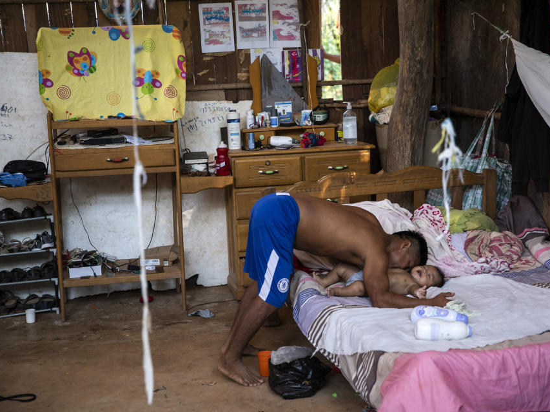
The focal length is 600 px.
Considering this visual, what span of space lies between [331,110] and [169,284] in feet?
6.24

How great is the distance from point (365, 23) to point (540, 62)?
1746mm

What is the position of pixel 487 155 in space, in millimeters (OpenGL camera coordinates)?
(1508, 360, -4229)

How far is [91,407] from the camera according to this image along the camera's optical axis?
114 inches

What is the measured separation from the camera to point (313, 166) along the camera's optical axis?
425 centimetres

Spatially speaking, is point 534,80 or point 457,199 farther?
point 457,199

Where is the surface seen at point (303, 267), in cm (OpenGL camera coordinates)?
(17, -37, -358)

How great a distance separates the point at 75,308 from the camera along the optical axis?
4392 millimetres

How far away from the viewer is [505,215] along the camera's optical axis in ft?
12.6

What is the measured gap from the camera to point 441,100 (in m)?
5.00

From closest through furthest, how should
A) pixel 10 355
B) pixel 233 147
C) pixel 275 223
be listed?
pixel 275 223
pixel 10 355
pixel 233 147

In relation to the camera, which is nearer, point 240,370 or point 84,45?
point 240,370

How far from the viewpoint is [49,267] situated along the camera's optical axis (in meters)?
4.24

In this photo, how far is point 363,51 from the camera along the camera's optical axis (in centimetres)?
476

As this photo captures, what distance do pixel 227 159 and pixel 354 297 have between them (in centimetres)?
157

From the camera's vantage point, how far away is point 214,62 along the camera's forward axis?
4.63 m

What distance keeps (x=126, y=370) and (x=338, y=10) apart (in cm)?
308

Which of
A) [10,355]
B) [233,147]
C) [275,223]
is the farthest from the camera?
[233,147]

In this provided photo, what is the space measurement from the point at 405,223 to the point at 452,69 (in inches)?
73.9

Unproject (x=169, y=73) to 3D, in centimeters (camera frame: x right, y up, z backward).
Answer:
(-71, 90, -405)

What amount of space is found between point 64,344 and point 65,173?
1.10 m

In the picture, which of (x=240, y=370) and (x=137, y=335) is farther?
(x=137, y=335)

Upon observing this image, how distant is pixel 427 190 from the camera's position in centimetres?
440
